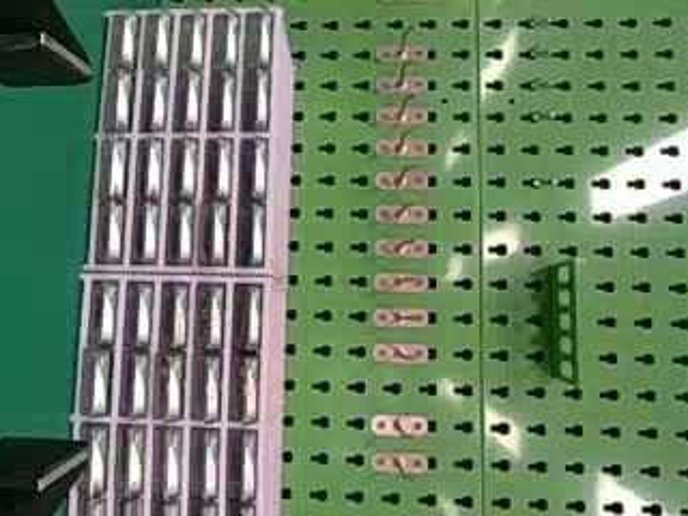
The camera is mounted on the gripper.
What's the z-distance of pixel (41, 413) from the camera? 0.454m or so.
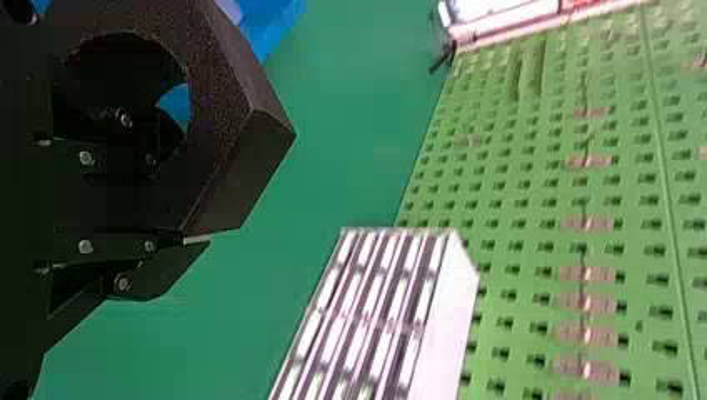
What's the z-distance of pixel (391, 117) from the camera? 0.835m or so.
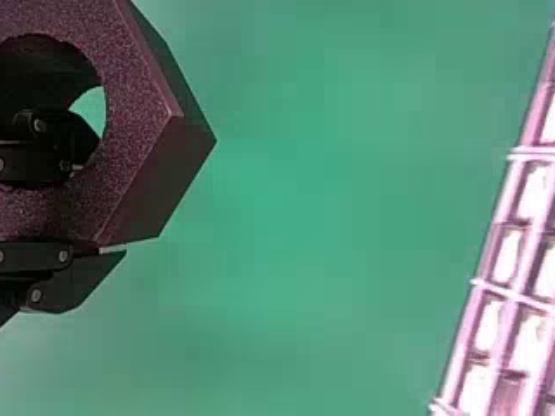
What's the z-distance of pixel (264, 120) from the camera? 0.314m or so.
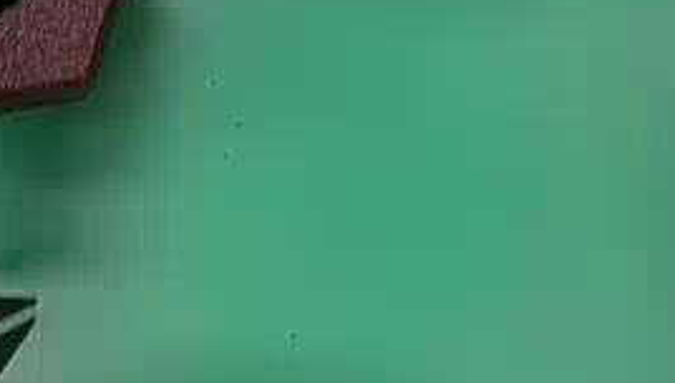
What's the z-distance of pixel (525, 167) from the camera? 0.255m or so.
